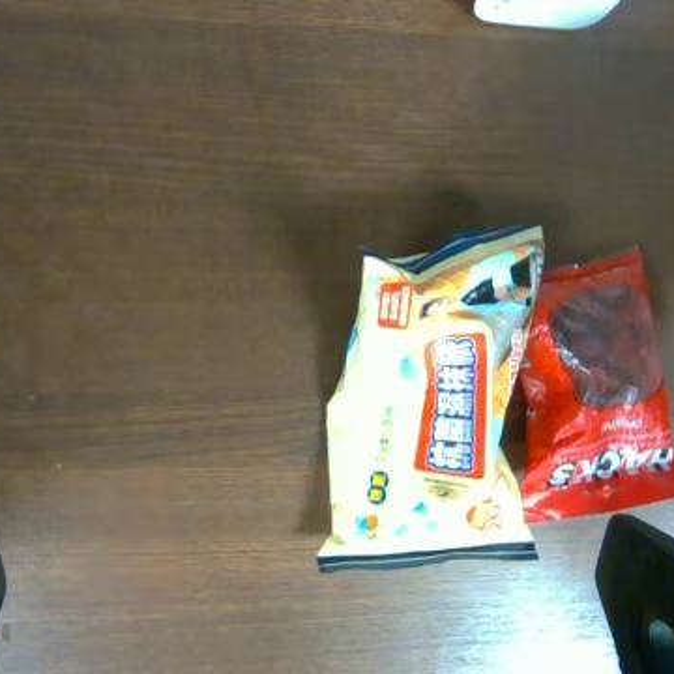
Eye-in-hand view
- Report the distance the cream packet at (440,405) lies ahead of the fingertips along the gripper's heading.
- 228 millimeters
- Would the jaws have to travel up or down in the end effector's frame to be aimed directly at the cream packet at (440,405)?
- down
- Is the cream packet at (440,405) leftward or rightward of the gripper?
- right
